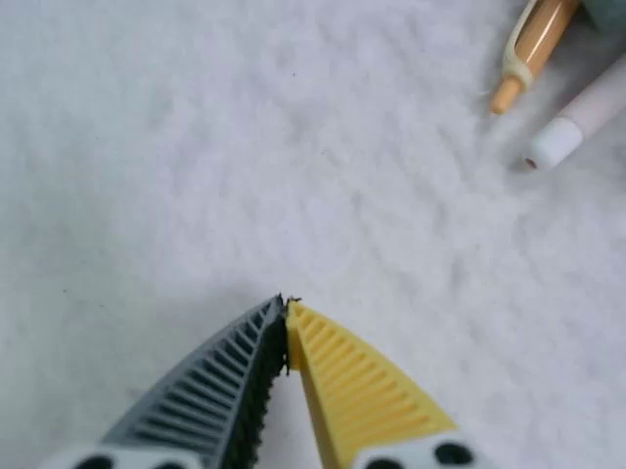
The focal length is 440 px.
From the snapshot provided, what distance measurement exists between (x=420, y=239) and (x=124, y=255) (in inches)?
4.91

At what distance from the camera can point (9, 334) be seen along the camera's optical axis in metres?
0.186

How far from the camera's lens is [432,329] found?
16.7 cm

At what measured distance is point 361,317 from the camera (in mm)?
172

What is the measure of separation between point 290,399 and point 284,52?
14.5cm

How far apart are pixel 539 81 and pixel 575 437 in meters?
0.133

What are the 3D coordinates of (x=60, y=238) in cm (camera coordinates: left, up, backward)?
(11.2, -0.1, -19.6)

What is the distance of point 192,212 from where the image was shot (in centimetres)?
18.8

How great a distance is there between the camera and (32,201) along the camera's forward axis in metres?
0.192

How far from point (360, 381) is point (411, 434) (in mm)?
18

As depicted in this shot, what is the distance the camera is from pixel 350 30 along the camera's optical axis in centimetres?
18.8

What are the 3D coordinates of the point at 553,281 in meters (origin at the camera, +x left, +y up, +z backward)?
(-0.087, -0.016, -0.162)

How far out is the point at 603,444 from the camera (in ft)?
0.498

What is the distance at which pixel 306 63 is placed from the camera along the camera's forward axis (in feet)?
0.621

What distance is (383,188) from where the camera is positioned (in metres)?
0.177

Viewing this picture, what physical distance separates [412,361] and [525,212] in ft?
0.231

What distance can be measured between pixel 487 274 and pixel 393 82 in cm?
8.5

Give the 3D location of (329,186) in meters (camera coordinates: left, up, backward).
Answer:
(-0.006, 0.021, -0.181)
